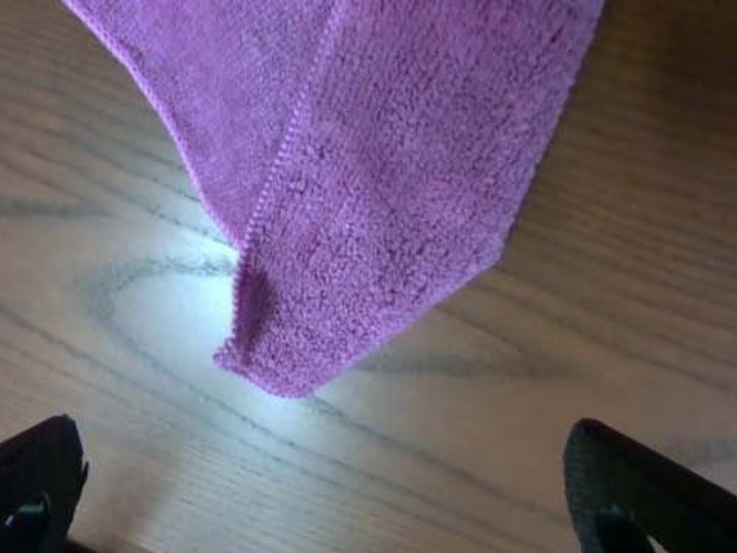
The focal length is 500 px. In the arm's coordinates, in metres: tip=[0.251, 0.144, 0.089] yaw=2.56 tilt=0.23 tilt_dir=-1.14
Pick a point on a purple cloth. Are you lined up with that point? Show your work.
Purple cloth: at (360, 112)
Spot straight below the gripper: (363, 307)
Gap right in the image ≈ -0.003 m
Gap up in the image ≈ 0.063 m
Image right, in the arm's axes = (cos(yaw), sin(yaw)) = (cos(2.56), sin(2.56)) = (-0.836, 0.549)
Image up, in the arm's axes = (-sin(yaw), cos(yaw)) = (-0.549, -0.836)
Move = gap right * image right + gap up * image up = -0.003 * (-0.836, 0.549) + 0.063 * (-0.549, -0.836) = (-0.032, -0.054) m
Target = tip + move = (0.251, 0.144) + (-0.032, -0.054) = (0.219, 0.090) m
Distance to move = sqrt((-0.032)^2 + (-0.054)^2) = 0.063 m
Lined up (within 0.02 m)? 0.063 >= 0.02, so no
